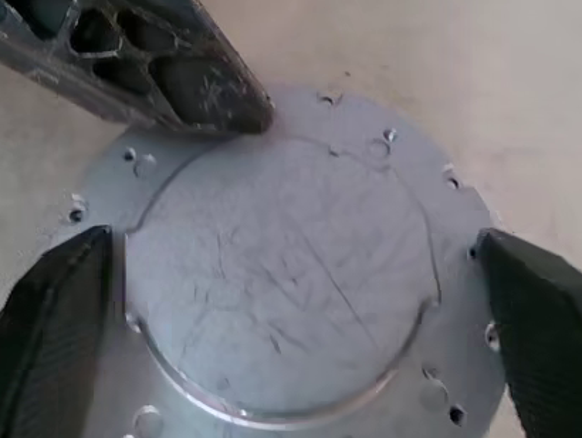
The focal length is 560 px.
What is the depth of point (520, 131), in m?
0.167
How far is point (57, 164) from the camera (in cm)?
14.9
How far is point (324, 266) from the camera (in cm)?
9.8
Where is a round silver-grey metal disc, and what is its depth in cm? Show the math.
Location: (298, 357)
Opposite edges: (110, 314), (482, 286)
Apparent span = sqrt((482 - 110)**2 + (314 - 286)**2) = 373 px
Actual span ~ 6.5 cm
Distance = focal length * actual span / apparent span = 560 * 6.5 / 373 = 9.8 cm
